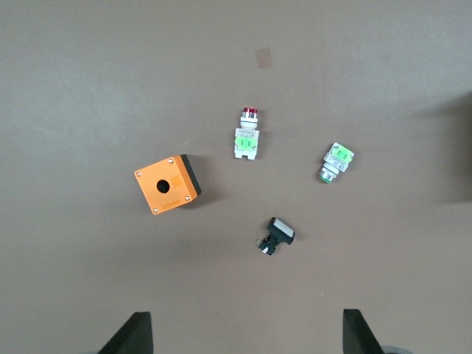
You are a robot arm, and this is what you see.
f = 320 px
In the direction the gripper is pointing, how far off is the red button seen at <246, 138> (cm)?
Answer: 37.6
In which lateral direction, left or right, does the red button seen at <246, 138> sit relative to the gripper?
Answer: left
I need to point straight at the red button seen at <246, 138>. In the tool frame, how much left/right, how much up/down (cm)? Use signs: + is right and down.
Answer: -2.8, -12.3
